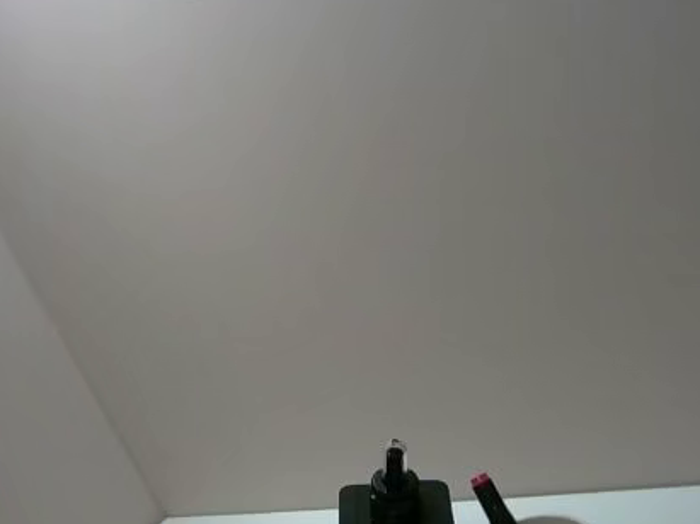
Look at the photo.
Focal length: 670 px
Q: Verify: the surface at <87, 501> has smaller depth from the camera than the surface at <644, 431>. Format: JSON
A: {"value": false}
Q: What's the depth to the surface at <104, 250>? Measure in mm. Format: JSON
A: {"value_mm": 838}
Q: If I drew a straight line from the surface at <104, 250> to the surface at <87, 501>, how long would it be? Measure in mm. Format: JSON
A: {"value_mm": 359}
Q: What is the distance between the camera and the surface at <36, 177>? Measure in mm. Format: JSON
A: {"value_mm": 857}
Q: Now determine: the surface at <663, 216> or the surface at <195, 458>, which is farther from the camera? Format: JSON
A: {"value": "surface at <195, 458>"}
